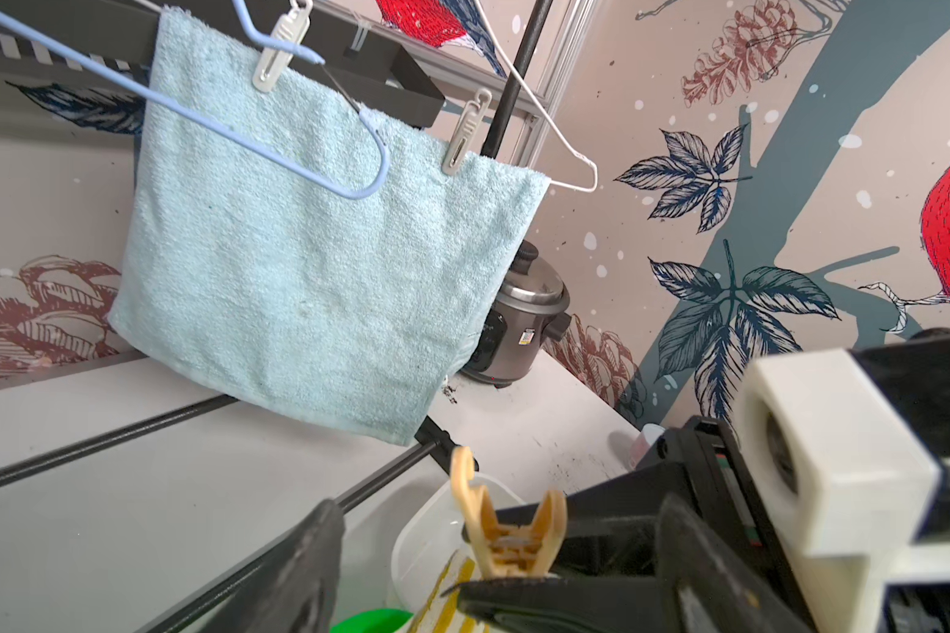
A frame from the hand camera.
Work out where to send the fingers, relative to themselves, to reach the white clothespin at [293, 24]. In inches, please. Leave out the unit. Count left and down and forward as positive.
5, -4, 10
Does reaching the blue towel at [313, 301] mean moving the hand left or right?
left
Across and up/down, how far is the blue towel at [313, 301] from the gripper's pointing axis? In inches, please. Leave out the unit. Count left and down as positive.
7, 4
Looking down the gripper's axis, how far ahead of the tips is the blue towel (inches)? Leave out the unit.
11
